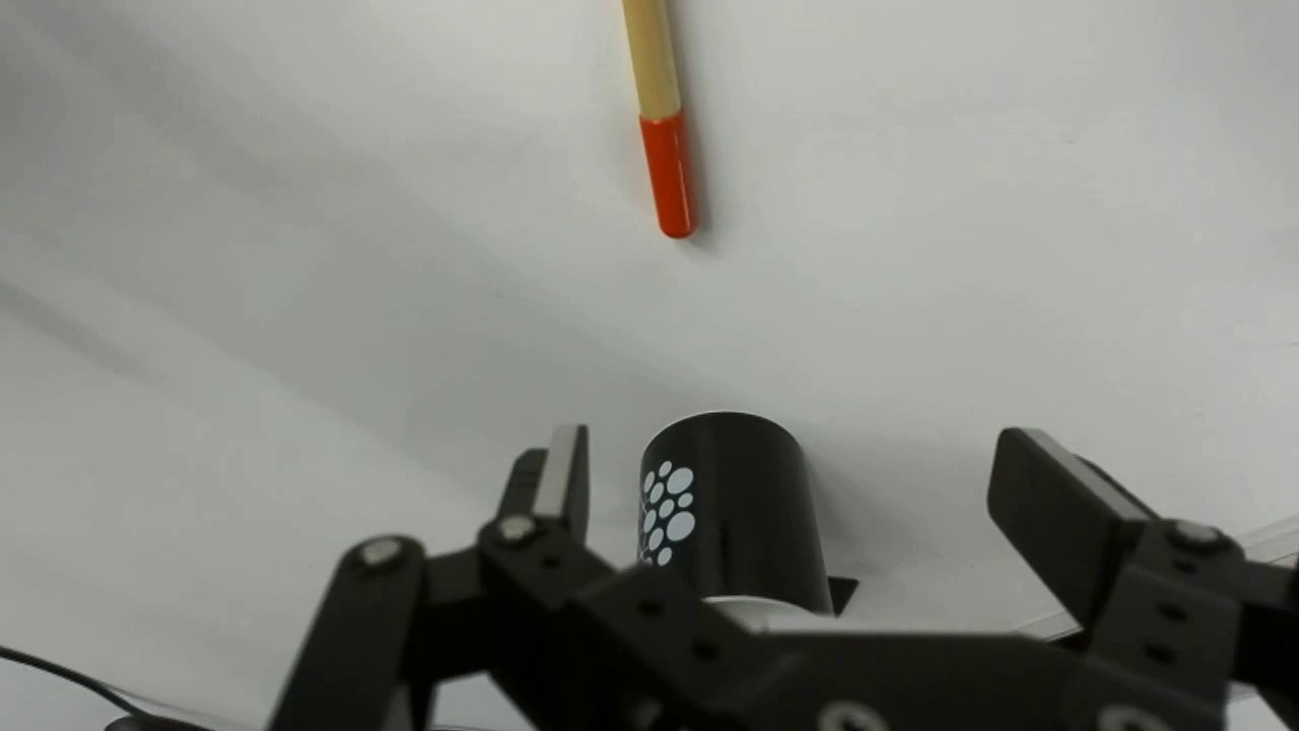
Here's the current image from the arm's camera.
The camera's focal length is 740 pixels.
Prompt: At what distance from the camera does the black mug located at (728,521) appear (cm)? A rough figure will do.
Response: 30 cm.

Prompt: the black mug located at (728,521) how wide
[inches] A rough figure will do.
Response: 3 in.

